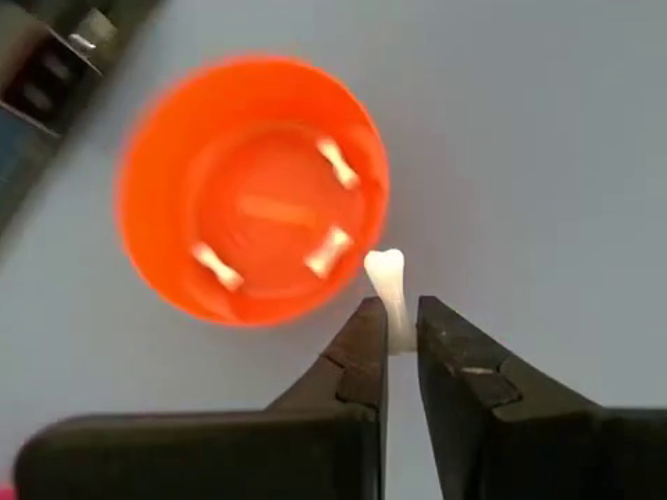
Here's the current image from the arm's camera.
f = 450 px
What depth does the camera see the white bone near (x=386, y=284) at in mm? 104 millimetres.
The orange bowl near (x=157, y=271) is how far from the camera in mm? 198 millimetres.
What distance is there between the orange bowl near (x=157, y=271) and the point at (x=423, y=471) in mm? 151 millimetres.
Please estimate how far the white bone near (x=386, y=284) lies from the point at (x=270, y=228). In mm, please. 137 millimetres.
